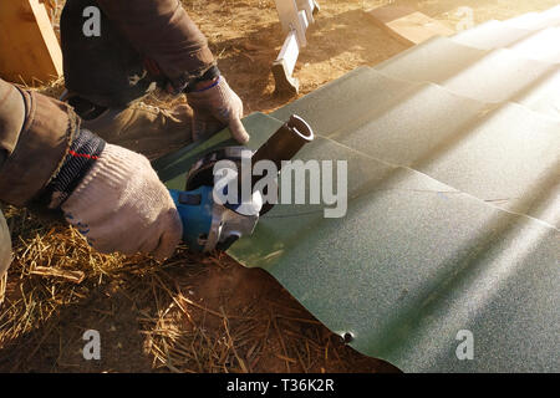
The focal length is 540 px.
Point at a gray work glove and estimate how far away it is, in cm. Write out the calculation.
Location: (125, 207)
Edge pixels: (85, 174), (174, 248)
Size in pixels = sqrt((174 - 85)^2 + (248 - 174)^2) = 116 px
Actual size: about 12.7 cm
Distance = focal length * actual size / size in pixels = 540 * 12.7 / 116 = 59.1 cm
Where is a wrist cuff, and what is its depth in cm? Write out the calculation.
Location: (202, 78)
Edge pixels: (184, 90), (218, 69)
Size in pixels = sqrt((218 - 184)^2 + (90 - 69)^2) = 40 px
Actual size: about 6.4 cm
Distance = focal length * actual size / size in pixels = 540 * 6.4 / 40 = 86.4 cm
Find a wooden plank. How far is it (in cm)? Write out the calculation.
Location: (408, 24)
Edge pixels: (367, 13), (452, 34)
Size in pixels = sqrt((452 - 367)^2 + (34 - 13)^2) = 88 px
Actual size: about 25.4 cm
Distance = focal length * actual size / size in pixels = 540 * 25.4 / 88 = 155.9 cm
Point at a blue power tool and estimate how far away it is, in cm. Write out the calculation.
Location: (239, 213)
Edge pixels: (183, 240), (301, 118)
Size in pixels = sqrt((301 - 183)^2 + (240 - 118)^2) = 170 px
Actual size: about 21.4 cm
Distance = focal length * actual size / size in pixels = 540 * 21.4 / 170 = 68.0 cm
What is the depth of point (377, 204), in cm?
71.2
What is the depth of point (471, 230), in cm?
66.2
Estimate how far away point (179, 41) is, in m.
0.801
